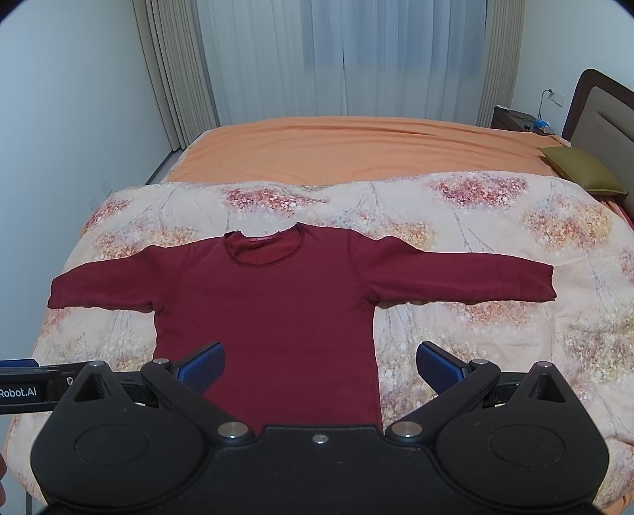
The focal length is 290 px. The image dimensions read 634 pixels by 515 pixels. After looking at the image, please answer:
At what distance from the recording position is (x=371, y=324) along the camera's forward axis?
1.628 ft

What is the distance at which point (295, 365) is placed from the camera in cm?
45.3

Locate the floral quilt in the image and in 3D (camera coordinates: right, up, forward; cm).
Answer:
(495, 206), at (44.3, 16.5, 64.4)

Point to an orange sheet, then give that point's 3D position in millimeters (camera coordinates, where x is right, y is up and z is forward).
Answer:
[357, 147], at (143, 504, 1116)

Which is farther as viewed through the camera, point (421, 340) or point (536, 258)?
point (536, 258)

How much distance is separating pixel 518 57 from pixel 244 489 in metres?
2.977

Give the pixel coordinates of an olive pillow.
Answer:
(583,168)

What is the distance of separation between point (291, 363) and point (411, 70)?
8.007 feet

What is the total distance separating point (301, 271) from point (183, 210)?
0.357 m

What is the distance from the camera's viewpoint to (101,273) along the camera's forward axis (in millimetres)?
551

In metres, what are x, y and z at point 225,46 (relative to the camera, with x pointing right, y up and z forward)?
(-0.776, 1.805, 1.762)

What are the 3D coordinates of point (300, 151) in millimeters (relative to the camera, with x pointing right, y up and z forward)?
(-83, 478, 1102)

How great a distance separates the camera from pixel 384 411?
0.398 meters

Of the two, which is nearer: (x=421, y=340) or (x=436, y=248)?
(x=421, y=340)

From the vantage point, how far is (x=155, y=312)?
0.511 metres

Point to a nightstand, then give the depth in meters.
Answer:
[515, 119], 1.627 meters

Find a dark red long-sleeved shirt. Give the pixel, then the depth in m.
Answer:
[266, 313], 0.517 m

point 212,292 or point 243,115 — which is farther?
point 243,115

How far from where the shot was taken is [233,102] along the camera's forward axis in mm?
2150

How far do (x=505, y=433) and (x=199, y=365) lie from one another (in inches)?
4.01

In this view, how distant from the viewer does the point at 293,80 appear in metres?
2.032

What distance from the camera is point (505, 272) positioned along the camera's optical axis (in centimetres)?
53.2
